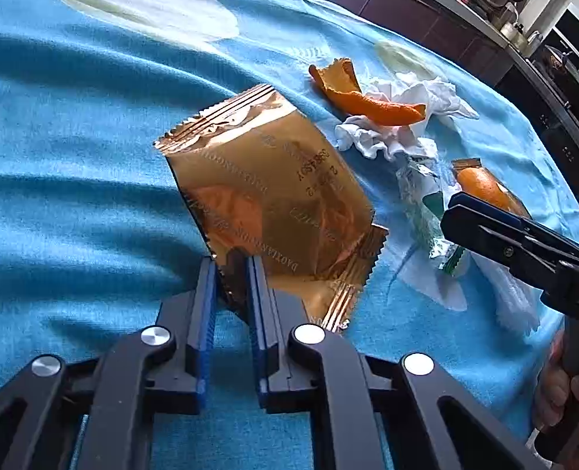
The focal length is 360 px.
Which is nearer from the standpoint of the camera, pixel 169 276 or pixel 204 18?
pixel 169 276

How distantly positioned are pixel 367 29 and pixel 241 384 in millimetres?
377

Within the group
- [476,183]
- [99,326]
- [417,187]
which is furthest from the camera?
[476,183]

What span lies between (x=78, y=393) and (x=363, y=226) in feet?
0.40

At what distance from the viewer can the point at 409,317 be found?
0.581 feet

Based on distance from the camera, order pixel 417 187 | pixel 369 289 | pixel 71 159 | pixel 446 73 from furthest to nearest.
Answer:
pixel 446 73
pixel 417 187
pixel 369 289
pixel 71 159

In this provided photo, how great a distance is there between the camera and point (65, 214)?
0.366 feet

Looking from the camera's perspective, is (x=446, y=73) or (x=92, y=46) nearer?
(x=92, y=46)

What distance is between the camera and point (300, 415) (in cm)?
12.4

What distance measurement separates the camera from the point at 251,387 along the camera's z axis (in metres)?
0.12

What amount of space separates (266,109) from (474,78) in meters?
0.52

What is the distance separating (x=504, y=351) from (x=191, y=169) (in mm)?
232

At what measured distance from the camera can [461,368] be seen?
17.8cm

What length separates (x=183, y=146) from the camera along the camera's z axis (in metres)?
0.12

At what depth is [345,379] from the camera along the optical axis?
0.07 meters

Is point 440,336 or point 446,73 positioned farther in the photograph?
point 446,73

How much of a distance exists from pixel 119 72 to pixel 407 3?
88.6 cm

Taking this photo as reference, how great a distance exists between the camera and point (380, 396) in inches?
2.96

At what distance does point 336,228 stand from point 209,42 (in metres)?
0.16

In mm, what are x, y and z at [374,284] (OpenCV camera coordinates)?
(43, 25, 176)

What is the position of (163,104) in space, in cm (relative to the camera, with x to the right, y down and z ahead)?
(-6.2, -6.5, 16.2)

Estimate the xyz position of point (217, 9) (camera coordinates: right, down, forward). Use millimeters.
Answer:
(-52, -177, 238)

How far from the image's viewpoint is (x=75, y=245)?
0.11m
